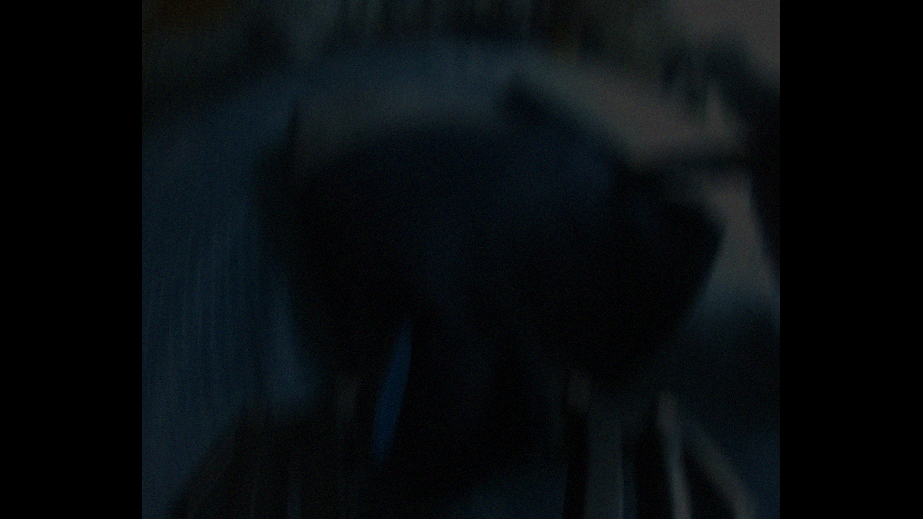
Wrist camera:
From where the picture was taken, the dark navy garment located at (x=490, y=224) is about 7 inches away.
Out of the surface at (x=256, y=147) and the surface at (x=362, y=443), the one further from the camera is the surface at (x=256, y=147).
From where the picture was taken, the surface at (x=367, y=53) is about 28 inches away.
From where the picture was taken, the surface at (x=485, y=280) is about 6 inches away.
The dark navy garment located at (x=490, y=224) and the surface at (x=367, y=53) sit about 33 inches from each other.
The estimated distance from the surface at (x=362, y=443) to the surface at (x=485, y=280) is 4 inches.
